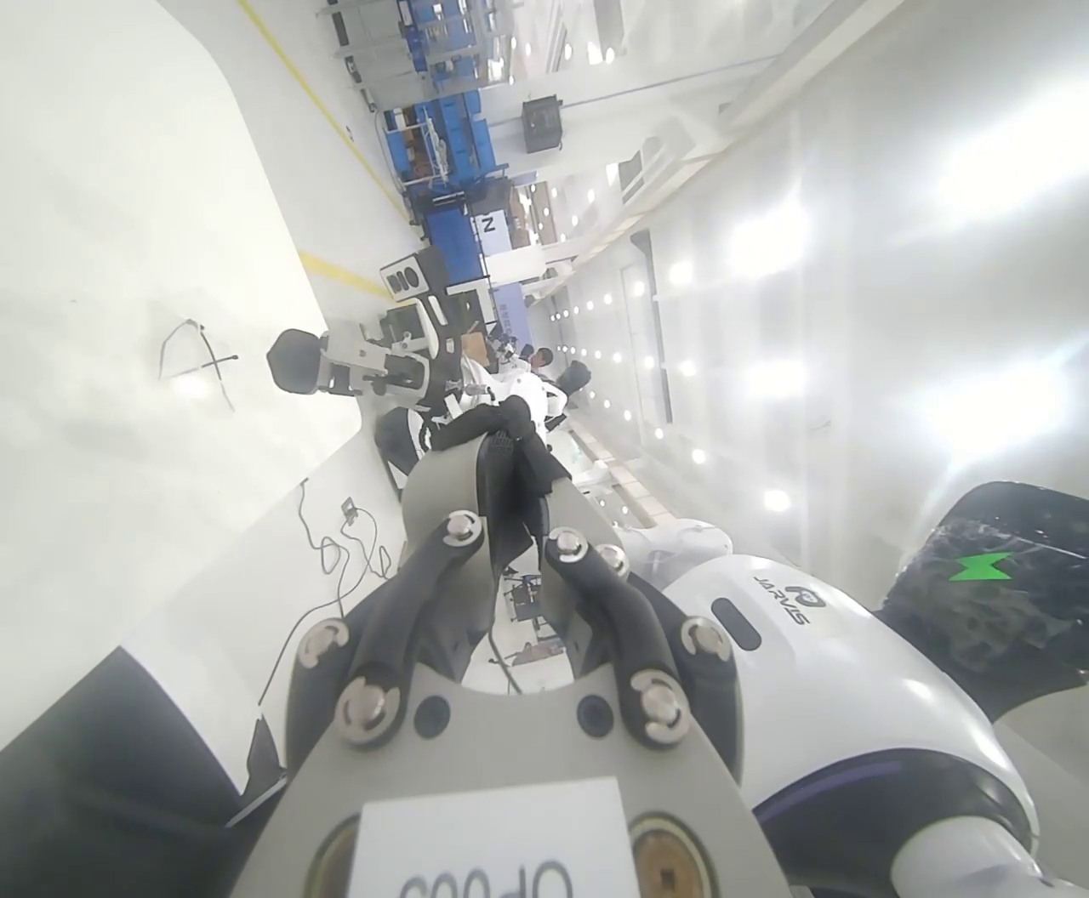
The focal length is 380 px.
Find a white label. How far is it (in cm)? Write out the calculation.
Location: (557, 840)
Edges: (358, 838), (628, 838)
Apparent size = 628 - 358 = 270 px
Physical size ≈ 3.4 cm
Depth = focal length × physical size / apparent size = 380 × 3.4 / 270 = 4.8 cm
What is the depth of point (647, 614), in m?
0.08
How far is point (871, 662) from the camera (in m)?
0.34
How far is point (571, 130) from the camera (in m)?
5.21
